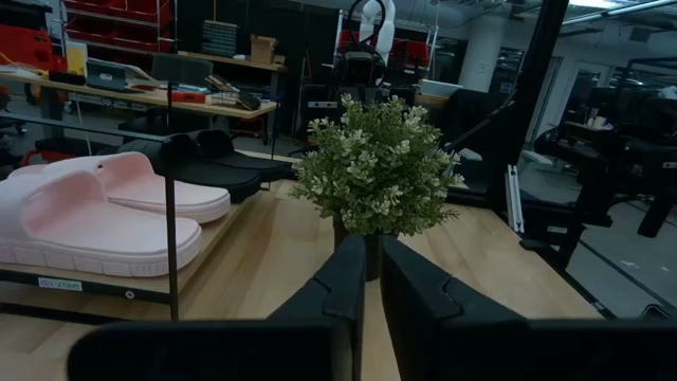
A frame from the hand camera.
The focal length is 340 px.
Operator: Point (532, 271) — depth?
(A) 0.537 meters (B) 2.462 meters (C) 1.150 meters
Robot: (A)
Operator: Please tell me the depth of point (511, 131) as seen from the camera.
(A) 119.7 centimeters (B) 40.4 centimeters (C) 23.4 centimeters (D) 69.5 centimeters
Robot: (D)
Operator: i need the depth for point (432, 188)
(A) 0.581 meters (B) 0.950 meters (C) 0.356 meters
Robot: (C)
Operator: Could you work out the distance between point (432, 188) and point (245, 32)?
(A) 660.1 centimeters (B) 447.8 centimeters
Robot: (B)
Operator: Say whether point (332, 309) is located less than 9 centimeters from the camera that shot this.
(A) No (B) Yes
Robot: (B)
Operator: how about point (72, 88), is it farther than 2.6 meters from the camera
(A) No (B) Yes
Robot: (A)
